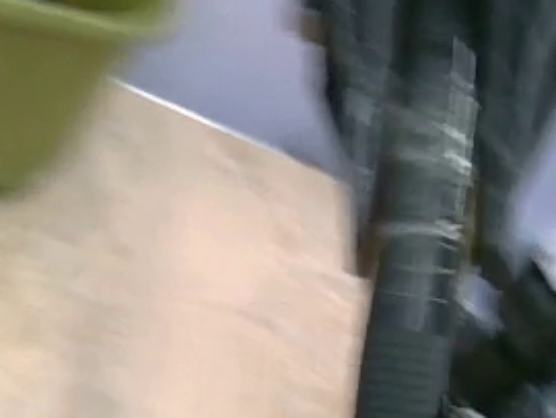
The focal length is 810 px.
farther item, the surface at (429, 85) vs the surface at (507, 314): surface at (507, 314)
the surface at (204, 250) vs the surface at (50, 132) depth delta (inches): 4.8
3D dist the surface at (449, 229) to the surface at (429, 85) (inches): 1.4
